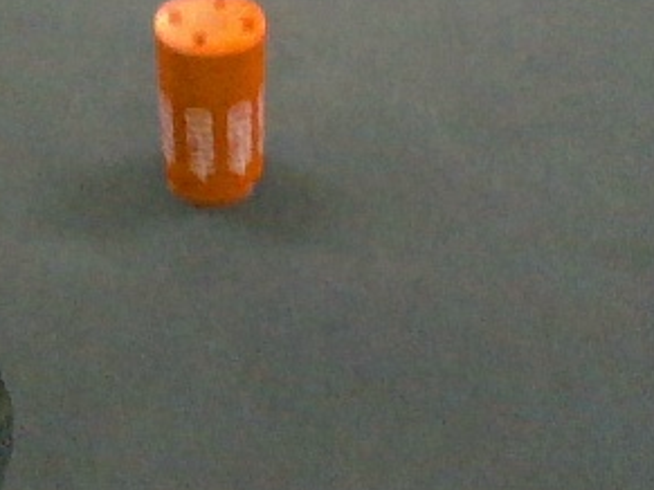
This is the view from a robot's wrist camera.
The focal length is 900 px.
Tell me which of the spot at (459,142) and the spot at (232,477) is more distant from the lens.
the spot at (459,142)

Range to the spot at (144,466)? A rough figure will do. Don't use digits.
two hundred ninety-eight millimetres

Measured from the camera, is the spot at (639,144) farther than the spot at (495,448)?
yes

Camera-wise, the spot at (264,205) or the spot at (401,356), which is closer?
the spot at (401,356)

